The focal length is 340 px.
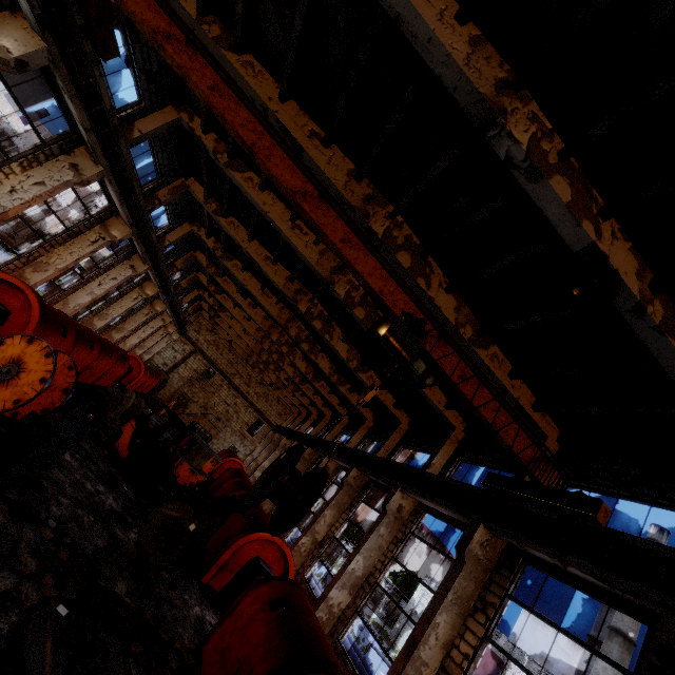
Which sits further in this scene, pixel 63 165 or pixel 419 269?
pixel 63 165

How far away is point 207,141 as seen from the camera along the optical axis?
1327 centimetres

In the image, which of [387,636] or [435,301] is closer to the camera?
[435,301]

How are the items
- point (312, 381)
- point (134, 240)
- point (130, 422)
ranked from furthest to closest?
point (312, 381) → point (134, 240) → point (130, 422)

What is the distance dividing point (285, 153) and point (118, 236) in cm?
1180

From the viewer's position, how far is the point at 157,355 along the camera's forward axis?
39.8m

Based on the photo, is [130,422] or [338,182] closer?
[338,182]

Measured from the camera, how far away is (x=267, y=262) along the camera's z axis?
1805 centimetres

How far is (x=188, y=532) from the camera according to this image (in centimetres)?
852

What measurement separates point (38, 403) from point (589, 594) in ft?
45.0

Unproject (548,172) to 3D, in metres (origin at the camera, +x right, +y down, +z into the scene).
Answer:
(3.74, -2.92, 5.97)

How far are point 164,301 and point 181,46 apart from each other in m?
22.5

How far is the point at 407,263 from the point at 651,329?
5.73 meters

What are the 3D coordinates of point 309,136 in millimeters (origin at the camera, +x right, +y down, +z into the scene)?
(-805, -5790, 9727)

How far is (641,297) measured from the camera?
6242 millimetres

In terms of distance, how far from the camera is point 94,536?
25.0 ft

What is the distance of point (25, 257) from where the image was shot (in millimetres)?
13961

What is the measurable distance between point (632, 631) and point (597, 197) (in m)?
57.2

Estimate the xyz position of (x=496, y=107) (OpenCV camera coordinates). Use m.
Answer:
(2.73, -3.96, 5.80)

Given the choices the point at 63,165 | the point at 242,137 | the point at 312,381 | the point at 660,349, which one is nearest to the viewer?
the point at 660,349

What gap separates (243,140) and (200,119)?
6.81 meters

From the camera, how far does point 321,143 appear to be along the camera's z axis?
9.80 metres

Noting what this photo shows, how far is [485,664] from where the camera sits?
871 inches
